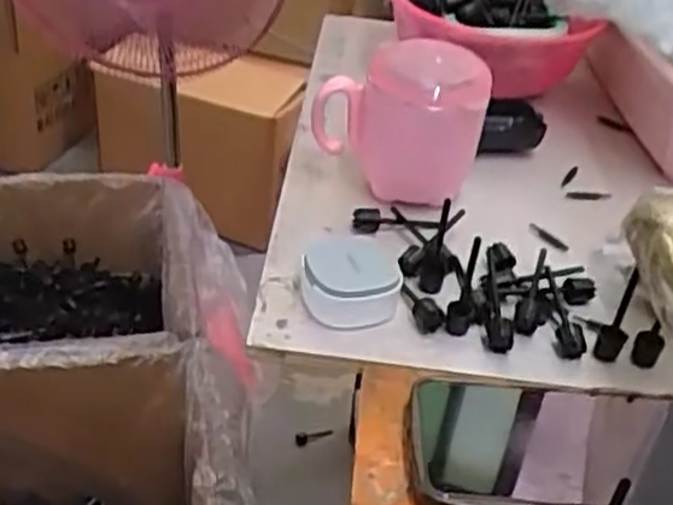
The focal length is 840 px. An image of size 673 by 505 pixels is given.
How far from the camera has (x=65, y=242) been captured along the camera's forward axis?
3.560 ft

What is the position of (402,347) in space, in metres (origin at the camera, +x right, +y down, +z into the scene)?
(0.036, 0.052, 0.462)

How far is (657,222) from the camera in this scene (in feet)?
1.048

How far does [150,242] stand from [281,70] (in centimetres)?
64.4

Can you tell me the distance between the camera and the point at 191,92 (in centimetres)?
158.2

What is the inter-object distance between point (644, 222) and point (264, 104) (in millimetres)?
1293

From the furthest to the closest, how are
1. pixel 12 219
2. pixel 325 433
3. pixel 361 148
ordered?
pixel 325 433, pixel 12 219, pixel 361 148

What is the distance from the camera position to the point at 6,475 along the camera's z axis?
85.7 centimetres

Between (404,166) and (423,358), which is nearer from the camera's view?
(423,358)

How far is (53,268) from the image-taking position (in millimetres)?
1070

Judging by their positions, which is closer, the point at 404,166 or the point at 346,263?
the point at 346,263

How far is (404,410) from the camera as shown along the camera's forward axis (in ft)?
1.362

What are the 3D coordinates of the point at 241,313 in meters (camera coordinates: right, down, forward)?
(-0.125, 0.081, 1.109)

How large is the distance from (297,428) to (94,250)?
43.0 cm

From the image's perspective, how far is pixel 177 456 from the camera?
2.738 ft

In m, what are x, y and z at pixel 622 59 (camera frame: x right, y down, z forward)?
(0.261, -0.176, 0.773)

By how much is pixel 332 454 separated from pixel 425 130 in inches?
34.50

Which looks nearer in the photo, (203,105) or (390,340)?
(390,340)

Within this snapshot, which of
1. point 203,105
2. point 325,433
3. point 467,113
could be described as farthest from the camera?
point 203,105

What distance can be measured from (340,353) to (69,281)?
0.670m

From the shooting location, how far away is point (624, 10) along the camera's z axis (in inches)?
24.56

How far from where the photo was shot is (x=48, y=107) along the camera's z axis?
1803 mm

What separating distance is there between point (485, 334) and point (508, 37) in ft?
0.943
